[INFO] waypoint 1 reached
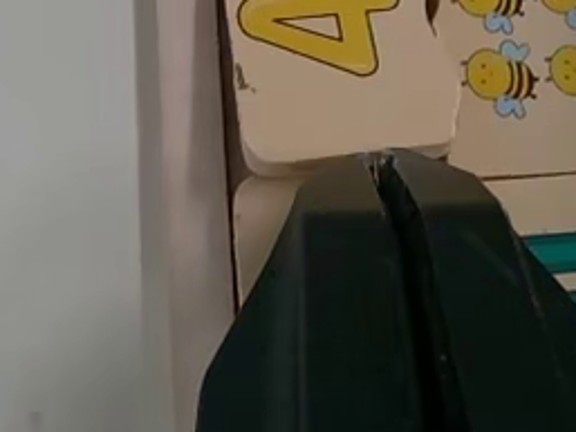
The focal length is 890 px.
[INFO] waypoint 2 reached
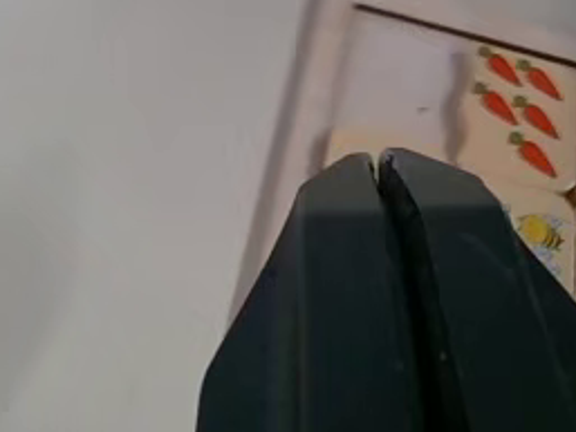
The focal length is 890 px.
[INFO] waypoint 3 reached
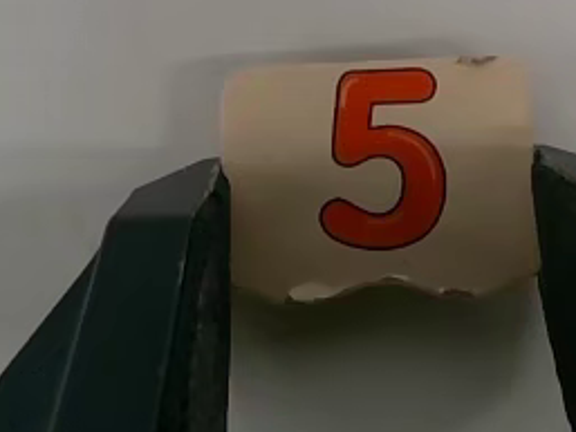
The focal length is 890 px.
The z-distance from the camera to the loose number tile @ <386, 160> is 96 mm.
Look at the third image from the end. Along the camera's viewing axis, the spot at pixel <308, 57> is 114 mm out.
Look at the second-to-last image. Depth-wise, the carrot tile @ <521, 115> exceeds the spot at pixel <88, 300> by 31 mm.
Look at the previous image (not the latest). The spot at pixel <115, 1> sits 203 mm from the camera.
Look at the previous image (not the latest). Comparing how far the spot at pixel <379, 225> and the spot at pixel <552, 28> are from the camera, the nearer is the spot at pixel <379, 225>.
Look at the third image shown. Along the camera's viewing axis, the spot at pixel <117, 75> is 113 mm out.
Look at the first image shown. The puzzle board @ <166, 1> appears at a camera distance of 117 mm.
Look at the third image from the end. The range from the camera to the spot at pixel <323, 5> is 115 mm.
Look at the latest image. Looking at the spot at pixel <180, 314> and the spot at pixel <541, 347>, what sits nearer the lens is the spot at pixel <180, 314>.
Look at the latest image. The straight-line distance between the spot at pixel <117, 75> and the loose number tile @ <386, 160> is 38 mm.
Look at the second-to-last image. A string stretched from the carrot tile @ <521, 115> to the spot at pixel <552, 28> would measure 34 mm.
